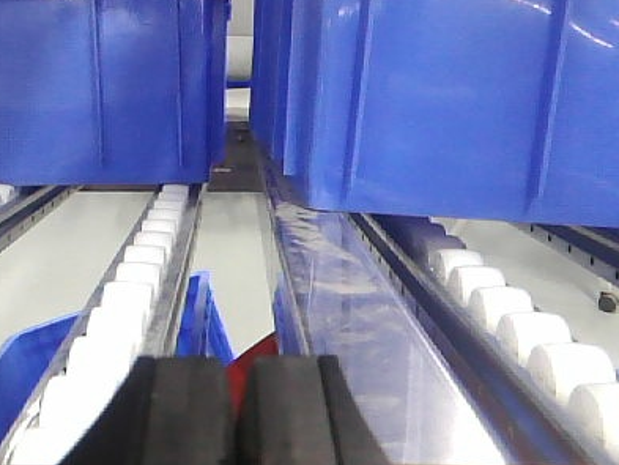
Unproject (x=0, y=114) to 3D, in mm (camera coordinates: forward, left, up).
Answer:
(598, 246, 94)

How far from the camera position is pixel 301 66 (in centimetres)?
44.1

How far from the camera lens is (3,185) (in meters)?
0.622

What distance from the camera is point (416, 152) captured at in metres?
0.432

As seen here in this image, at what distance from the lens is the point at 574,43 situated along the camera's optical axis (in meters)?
0.425

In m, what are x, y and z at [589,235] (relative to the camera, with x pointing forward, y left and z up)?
(0.500, -0.168, -0.001)

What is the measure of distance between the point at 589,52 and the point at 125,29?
336 mm

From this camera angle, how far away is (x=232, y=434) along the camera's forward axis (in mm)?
92

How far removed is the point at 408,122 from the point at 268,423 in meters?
0.351

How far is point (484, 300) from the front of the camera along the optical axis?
14.34 inches

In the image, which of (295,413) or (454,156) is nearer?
(295,413)

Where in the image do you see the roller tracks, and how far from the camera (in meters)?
[523, 325], 0.333 meters

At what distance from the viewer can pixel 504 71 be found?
42.4 centimetres

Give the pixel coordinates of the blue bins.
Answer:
(21, 76)

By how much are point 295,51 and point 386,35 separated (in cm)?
6.4

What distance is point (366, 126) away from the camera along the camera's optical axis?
1.404ft

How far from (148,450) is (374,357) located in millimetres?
199

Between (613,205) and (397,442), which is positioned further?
(613,205)

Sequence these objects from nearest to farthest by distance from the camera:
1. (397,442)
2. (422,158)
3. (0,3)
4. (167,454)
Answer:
1. (167,454)
2. (397,442)
3. (422,158)
4. (0,3)
